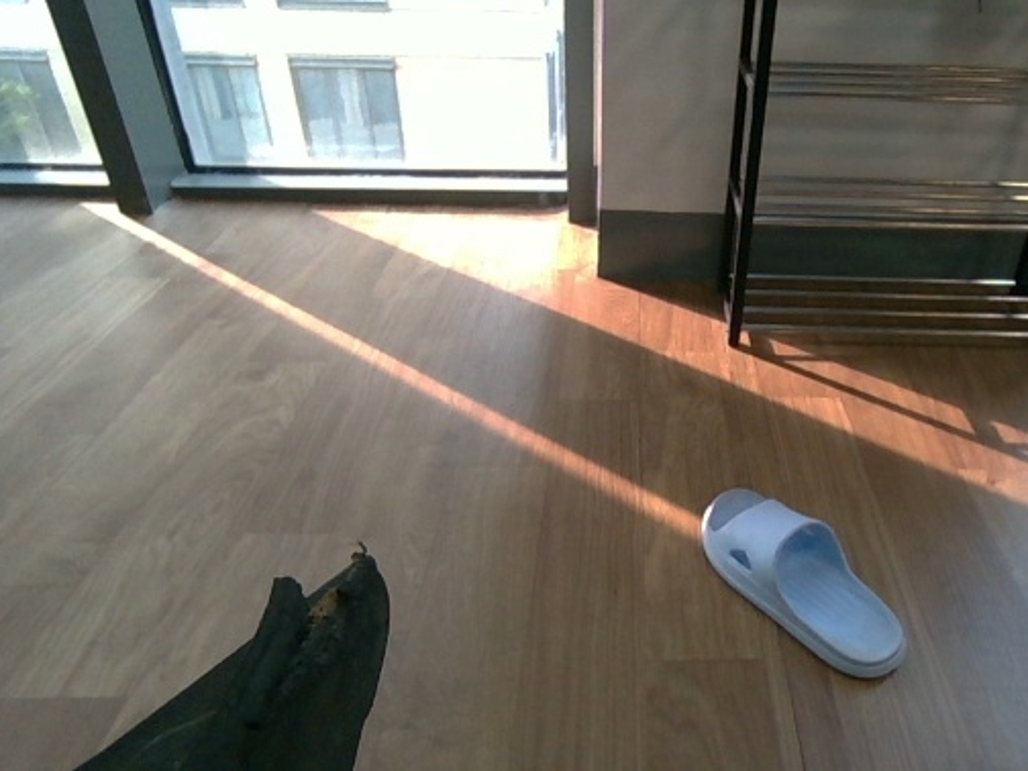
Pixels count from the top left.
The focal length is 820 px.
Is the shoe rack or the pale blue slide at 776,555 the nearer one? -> The pale blue slide
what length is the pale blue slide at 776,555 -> Roughly 0.218 meters
